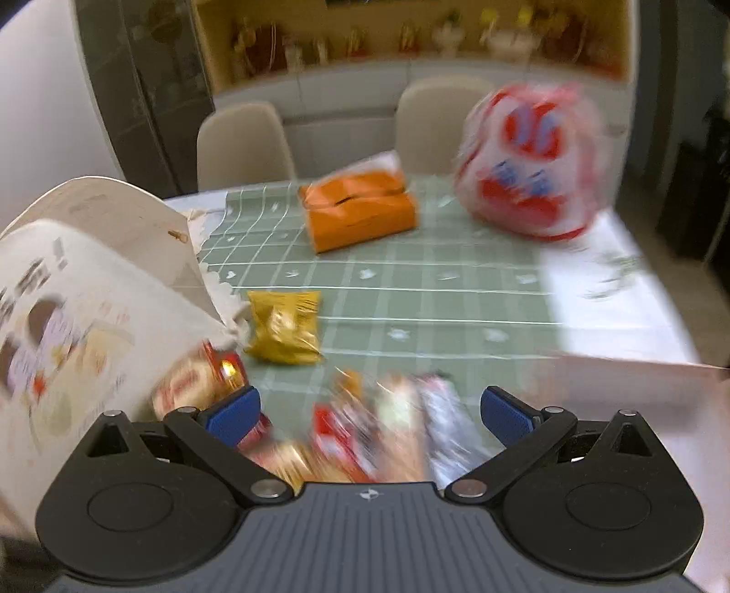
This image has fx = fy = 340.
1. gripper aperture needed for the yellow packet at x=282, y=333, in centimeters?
7.1 centimeters.
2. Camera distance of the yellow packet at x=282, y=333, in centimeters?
33.5 centimeters.
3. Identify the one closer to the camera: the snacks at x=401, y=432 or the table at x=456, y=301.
The snacks.
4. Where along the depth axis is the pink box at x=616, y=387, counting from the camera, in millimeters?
226 millimeters.
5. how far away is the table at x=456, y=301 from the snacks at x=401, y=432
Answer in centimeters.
18.2 centimeters.
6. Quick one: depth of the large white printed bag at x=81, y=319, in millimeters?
254 millimeters.
